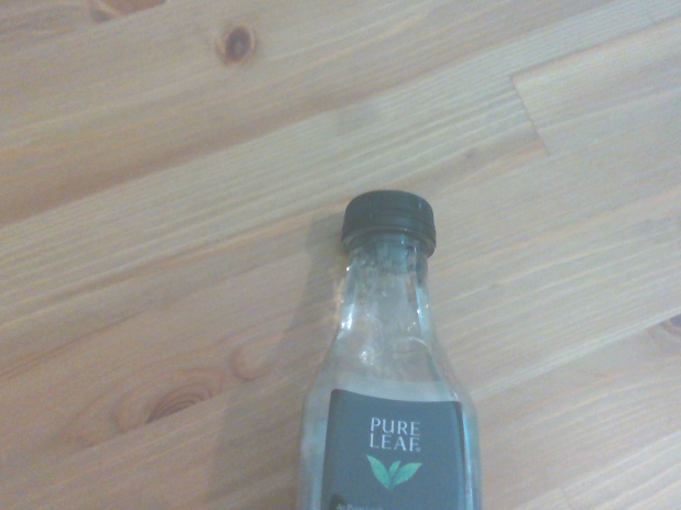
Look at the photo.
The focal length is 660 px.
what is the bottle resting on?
a wooden surface
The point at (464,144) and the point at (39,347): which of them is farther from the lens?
the point at (464,144)
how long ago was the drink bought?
can't tell from the photo
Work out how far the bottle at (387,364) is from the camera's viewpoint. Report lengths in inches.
9.7 in
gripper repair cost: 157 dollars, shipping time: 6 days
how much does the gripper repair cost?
157 dollars
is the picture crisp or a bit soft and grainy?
a bit soft and grainy
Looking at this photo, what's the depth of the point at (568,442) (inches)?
11.7 in
